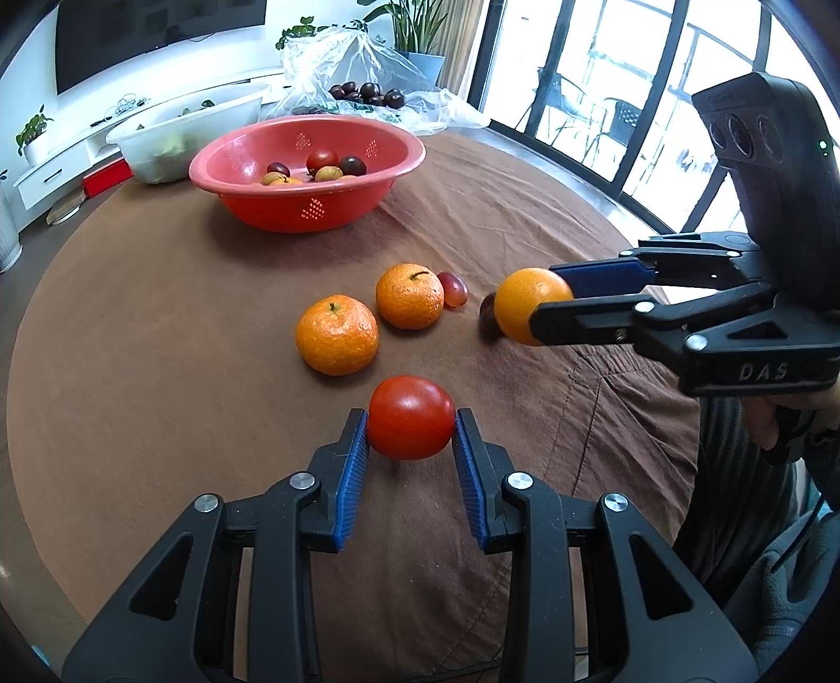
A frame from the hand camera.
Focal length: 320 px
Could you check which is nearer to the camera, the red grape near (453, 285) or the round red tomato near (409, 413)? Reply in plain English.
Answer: The round red tomato is the nearer one.
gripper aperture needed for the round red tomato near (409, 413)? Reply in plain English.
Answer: 30 mm wide.
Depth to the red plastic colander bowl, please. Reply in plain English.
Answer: The camera is 237 mm from the red plastic colander bowl.
